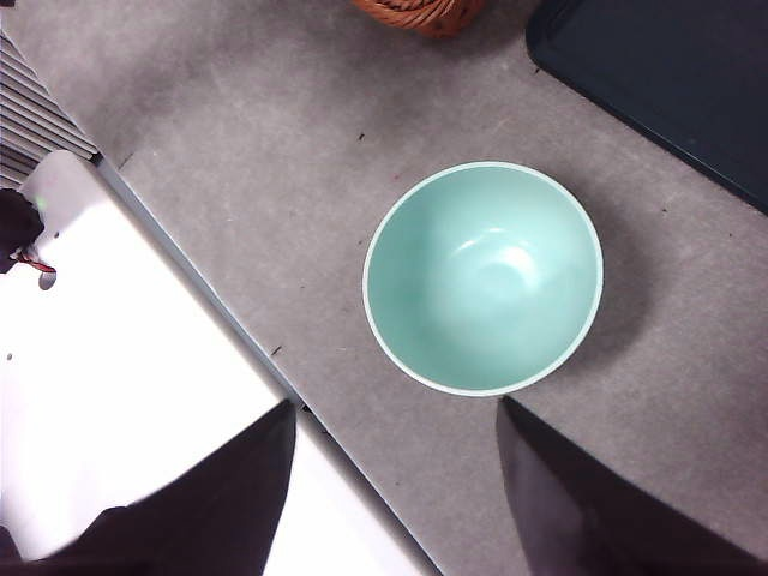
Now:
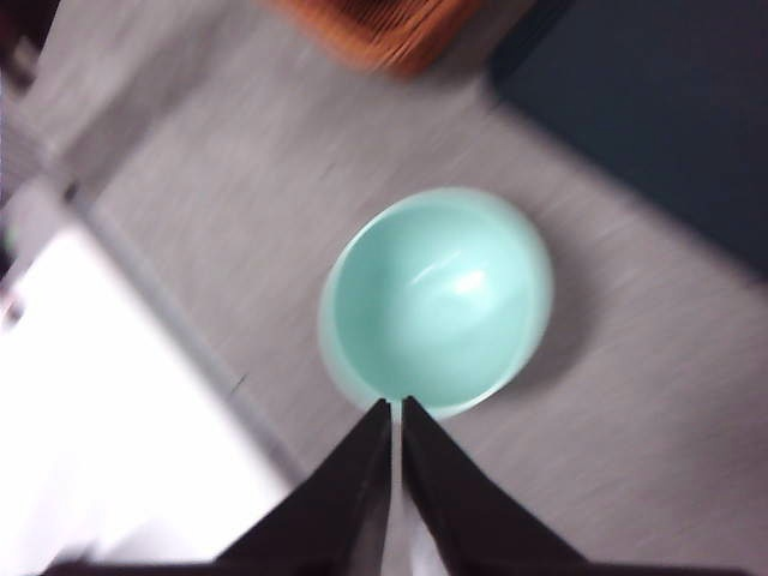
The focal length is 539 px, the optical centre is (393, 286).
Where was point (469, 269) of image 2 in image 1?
[512, 240]
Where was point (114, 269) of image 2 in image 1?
[142, 239]
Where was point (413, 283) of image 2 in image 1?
[456, 254]
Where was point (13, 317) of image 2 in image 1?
[41, 287]
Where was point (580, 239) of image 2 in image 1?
[630, 209]
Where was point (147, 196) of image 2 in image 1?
[172, 164]
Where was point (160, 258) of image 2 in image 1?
[188, 228]
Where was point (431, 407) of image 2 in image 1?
[476, 383]
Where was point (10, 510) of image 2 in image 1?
[43, 481]
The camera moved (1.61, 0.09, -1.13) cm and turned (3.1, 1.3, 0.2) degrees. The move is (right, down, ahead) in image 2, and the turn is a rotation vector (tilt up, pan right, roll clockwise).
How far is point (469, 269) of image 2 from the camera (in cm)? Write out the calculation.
In image 1: (512, 240)
Lens distortion: small
With the camera's turn undone = (512, 240) rotated by (-3.1, -1.3, -0.2) degrees = (499, 269)
Disparity in x = 499 - 469 = 30 px
Pixels from centre = 499 - 393 = 106 px
Depth = (focal length * move right - pixels from centre * move ahead) / disparity = (539 * 1.61 - 106 * (-1.13)) / 30 = (867.79 - (-119.78)) / 30 = 987.57 / 30 = 32.9 cm
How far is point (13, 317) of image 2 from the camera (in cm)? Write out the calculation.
In image 1: (41, 287)
Lens distortion: small
With the camera's turn undone = (41, 287) rotated by (-3.1, -1.3, -0.2) degrees = (23, 318)
Disparity in x = 23 - 13 = 10 px
Pixels from centre = 23 - 393 = -370 px
Depth = (focal length * move right - pixels from centre * move ahead) / disparity = (539 * 1.61 - (-370) * (-1.13)) / 10 = (867.79 - 418.1) / 10 = 449.69 / 10 = 45.0 cm
